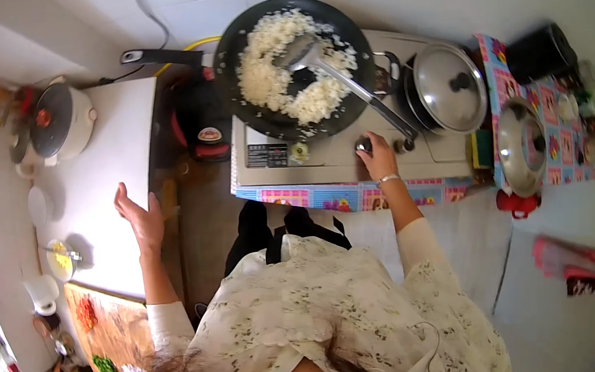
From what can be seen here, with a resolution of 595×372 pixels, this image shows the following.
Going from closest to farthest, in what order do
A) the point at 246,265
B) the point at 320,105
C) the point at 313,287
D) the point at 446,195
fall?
the point at 313,287 → the point at 246,265 → the point at 320,105 → the point at 446,195

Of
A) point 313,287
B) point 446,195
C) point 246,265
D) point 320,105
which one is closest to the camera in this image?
point 313,287

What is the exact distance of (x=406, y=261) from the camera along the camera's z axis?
0.419 metres

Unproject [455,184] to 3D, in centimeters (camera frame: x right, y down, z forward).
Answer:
(53.8, 0.4, 75.2)

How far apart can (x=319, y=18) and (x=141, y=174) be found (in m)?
0.613

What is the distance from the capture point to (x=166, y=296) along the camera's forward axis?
1.244ft

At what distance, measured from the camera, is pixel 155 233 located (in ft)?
1.287

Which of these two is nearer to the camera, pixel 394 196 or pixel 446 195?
pixel 394 196

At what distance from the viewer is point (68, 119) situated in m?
0.473

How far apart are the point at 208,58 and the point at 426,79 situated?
1.703 ft

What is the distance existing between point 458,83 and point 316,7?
388 millimetres

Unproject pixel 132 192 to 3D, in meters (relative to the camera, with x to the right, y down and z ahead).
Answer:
(-0.459, 0.027, 0.612)

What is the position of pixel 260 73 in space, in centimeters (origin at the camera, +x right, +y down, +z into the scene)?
(-7.7, -24.0, 51.0)

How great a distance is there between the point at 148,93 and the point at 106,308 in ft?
2.316

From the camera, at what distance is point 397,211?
47.4cm

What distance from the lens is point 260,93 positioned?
20.44 inches

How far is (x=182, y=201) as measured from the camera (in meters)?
1.194

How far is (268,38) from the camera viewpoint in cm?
49.8

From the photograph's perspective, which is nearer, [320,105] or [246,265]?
[246,265]

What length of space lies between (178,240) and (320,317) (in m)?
1.112

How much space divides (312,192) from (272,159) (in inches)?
7.14

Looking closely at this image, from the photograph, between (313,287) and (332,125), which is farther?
(332,125)

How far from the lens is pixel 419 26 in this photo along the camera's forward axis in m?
0.679
